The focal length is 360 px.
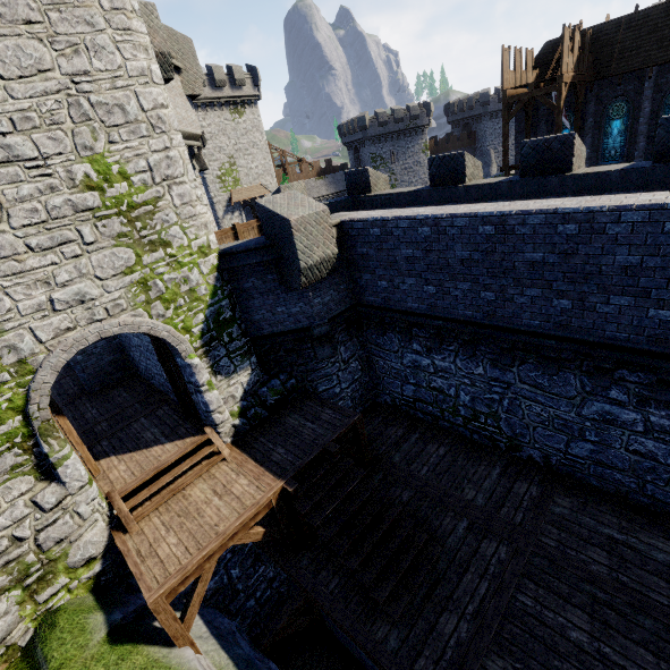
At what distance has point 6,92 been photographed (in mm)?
6112

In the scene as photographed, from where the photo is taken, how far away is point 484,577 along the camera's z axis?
7848 millimetres

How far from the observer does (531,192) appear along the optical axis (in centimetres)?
1024

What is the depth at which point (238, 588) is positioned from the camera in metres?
10.3

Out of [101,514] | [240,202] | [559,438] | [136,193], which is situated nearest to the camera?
[136,193]

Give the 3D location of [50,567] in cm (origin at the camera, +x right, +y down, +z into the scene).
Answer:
(-577, 469, 751)

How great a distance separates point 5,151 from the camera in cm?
624

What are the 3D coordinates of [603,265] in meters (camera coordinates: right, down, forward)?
(4.84, -1.26, 6.46)

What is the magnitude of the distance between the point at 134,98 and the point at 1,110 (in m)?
2.25

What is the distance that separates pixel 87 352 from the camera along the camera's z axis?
1440cm

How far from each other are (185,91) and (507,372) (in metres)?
14.9

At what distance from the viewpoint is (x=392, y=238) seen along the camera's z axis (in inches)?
369

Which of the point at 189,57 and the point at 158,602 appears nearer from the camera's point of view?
the point at 158,602

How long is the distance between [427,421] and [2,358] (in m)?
11.1

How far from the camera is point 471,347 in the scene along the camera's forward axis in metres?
9.65

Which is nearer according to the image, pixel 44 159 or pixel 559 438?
pixel 44 159

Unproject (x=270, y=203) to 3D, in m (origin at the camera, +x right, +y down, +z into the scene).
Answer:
(-1.62, -3.31, 9.03)

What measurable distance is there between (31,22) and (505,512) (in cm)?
1383

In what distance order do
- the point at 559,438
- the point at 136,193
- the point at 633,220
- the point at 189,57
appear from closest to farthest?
1. the point at 633,220
2. the point at 136,193
3. the point at 559,438
4. the point at 189,57

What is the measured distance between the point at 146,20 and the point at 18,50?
5.86m

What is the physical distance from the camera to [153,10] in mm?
10325

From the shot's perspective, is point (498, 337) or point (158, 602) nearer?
point (158, 602)

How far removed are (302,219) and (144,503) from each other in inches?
309
